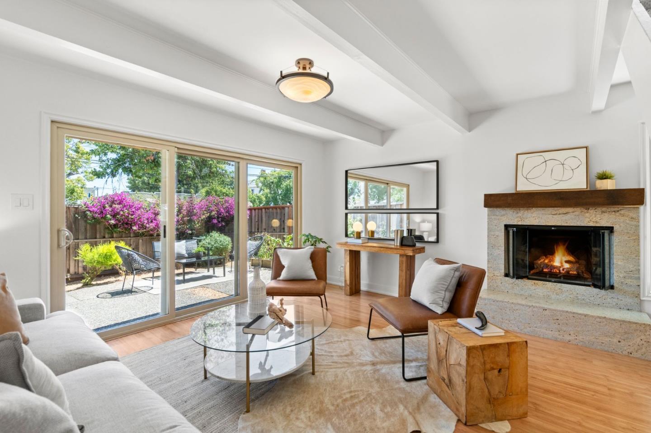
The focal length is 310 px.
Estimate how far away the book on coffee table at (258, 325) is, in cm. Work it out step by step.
Opposite edges: (244, 333), (268, 315)
True size ≈ 20.6 cm
Apparent size = √((268 − 244)² + (333 − 315)²) = 30 px
Distance = focal length × true size ÷ apparent size = 310 × 20.6 ÷ 30 = 212.9 cm
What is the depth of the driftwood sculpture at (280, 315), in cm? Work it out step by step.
Opposite edges: (280, 298), (291, 328)
True size ≈ 23.6 cm
Apparent size = √((291 − 280)² + (328 − 298)²) = 32 px
Distance = focal length × true size ÷ apparent size = 310 × 23.6 ÷ 32 = 228.6 cm
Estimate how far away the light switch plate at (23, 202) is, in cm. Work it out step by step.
Opposite edges: (11, 201), (33, 201)
True size ≈ 17.5 cm
Apparent size = 33 − 11 = 22 px
Distance = focal length × true size ÷ apparent size = 310 × 17.5 ÷ 22 = 246.6 cm
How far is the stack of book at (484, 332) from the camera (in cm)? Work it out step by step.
Opposite edges: (459, 318), (501, 335)
True size ≈ 28.8 cm
Apparent size = √((501 − 459)² + (335 − 318)²) = 45 px
Distance = focal length × true size ÷ apparent size = 310 × 28.8 ÷ 45 = 198.4 cm
